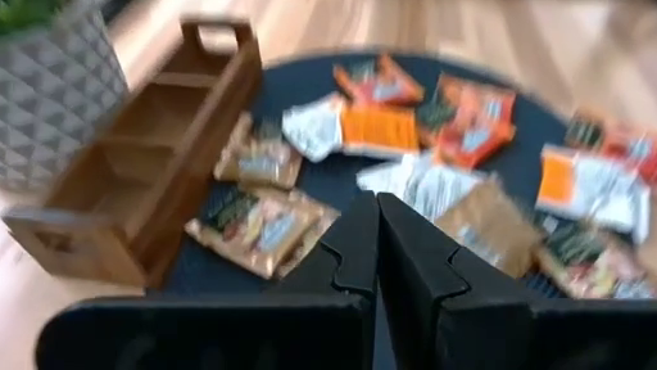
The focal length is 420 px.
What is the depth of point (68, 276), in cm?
27.0
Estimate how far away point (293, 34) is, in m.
0.492
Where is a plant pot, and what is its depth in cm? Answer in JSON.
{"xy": [19, 88], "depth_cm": 26.6}
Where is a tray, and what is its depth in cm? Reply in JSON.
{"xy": [150, 158], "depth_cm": 29.9}
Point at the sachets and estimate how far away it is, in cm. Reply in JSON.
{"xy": [379, 129], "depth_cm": 36.3}
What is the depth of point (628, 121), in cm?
38.4
